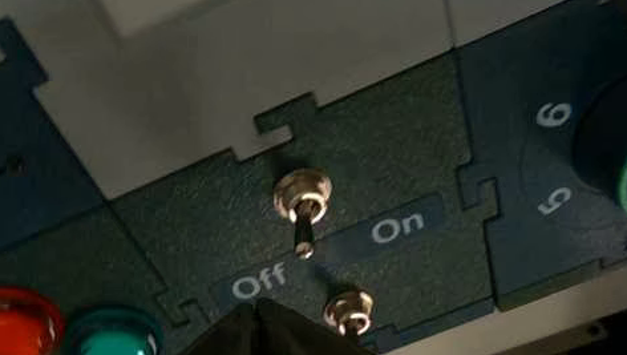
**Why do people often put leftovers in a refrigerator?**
The cold slows the growth of bacteria, so the food stays safe to eat for longer.

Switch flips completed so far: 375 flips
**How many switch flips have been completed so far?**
375 flips have been completed so far.

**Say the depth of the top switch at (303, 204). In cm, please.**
About 16.2 cm

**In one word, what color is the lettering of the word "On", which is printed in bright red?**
White

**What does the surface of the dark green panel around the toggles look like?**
It has a fine, speckled, slightly rough texture.

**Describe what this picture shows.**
A close-up of a control panel made of interlocking puzzle-like pieces, with metal toggle switches, On and Off labels, red and green round parts at the lower left, and a dark dial at the right.

